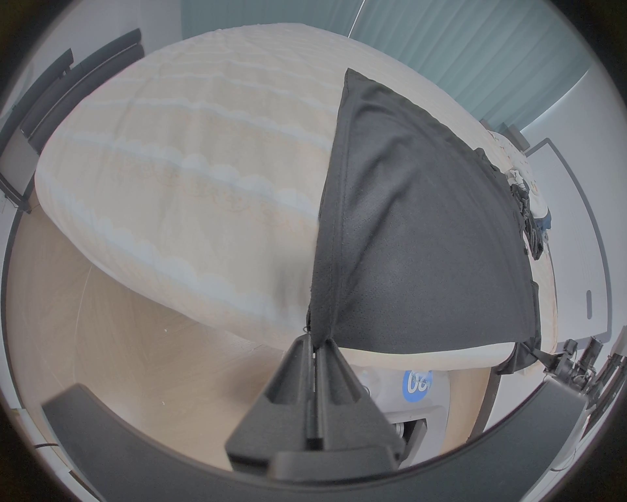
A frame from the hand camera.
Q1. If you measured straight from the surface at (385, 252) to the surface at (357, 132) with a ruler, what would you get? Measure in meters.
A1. 0.135m

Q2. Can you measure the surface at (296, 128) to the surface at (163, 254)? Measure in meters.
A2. 0.160m

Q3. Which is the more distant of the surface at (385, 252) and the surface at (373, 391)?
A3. the surface at (373, 391)

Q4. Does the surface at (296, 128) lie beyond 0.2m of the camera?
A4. no

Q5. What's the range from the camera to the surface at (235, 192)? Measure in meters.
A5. 0.111m

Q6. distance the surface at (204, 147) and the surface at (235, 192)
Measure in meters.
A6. 0.059m

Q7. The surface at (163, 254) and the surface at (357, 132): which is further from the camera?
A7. the surface at (357, 132)

